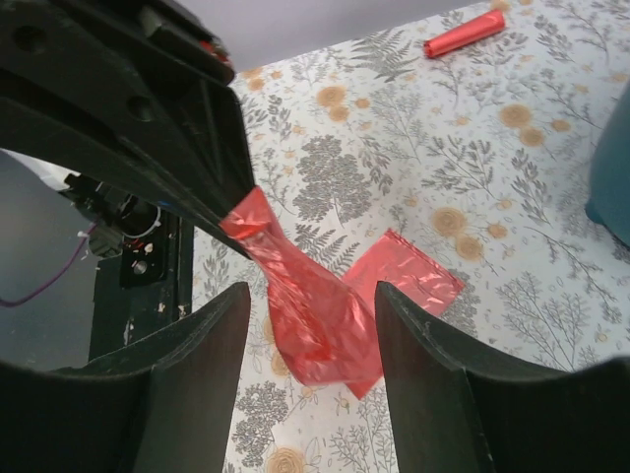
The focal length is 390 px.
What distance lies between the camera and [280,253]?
16.3cm

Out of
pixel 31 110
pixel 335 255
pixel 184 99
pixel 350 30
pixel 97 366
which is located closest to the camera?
pixel 97 366

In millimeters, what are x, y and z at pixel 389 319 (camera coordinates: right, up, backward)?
(23, -25, -121)

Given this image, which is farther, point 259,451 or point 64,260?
point 64,260

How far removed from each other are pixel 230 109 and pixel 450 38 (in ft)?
1.70

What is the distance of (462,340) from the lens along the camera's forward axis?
0.293 ft

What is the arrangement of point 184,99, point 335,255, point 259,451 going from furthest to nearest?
point 335,255, point 259,451, point 184,99

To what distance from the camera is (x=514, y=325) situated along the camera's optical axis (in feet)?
1.30

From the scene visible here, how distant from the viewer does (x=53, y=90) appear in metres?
0.11

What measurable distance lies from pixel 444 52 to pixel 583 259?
36.2cm

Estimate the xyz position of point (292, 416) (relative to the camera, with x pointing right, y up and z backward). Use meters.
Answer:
(-0.024, -0.186, -0.409)

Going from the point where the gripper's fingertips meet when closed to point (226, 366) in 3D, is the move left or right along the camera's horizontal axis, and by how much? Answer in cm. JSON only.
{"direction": "left", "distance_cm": 2.4}

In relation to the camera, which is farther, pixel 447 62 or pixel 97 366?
pixel 447 62

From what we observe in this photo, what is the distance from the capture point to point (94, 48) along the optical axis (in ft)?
0.36

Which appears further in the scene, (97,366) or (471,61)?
(471,61)

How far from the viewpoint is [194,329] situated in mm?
95

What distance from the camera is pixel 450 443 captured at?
2.65 inches

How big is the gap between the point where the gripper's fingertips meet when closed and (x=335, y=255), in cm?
33.2

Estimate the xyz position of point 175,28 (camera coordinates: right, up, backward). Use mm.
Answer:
(-54, 82, -147)

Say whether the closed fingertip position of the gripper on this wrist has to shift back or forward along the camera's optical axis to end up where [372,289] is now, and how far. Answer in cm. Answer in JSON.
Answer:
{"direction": "forward", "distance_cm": 30.1}

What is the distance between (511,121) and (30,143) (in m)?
0.53

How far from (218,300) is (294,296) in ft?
0.16

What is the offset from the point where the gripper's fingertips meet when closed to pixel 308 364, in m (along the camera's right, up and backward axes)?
(-0.001, -0.031, -0.010)

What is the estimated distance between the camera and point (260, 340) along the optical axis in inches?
17.89

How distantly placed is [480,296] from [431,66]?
1.191ft

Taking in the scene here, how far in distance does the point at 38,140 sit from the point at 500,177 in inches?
18.70

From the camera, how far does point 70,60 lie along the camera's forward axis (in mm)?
109
